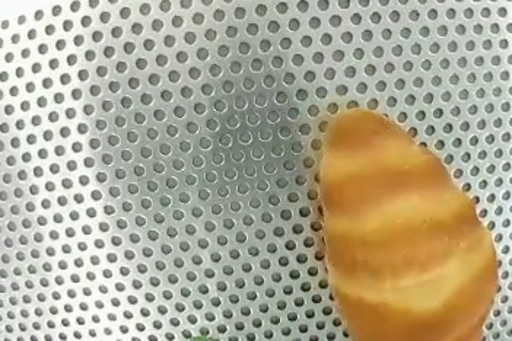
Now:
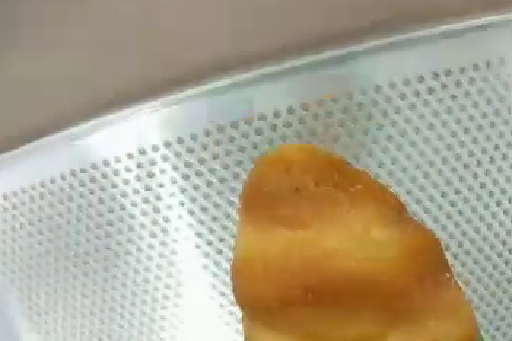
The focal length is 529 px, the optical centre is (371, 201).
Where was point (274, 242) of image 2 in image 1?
moved
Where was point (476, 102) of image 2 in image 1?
[485, 7]
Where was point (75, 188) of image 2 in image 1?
out of view
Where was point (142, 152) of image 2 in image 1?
[21, 19]
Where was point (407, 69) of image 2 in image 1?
out of view
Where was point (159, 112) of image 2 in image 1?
out of view
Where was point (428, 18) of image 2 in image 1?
out of view
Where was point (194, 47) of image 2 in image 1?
out of view
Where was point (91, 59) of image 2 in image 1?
out of view
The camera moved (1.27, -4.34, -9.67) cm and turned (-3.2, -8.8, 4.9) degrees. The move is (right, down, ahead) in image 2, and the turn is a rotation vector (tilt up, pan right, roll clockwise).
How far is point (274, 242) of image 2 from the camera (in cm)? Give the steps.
Same point in image 1: it moved, so can't triangulate
Depth by eye: about 10.0 cm
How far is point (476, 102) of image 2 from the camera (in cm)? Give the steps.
Same point in image 1: (485, 7)
Lens distortion: too large to triangulate
Depth by eye: about 29.5 cm
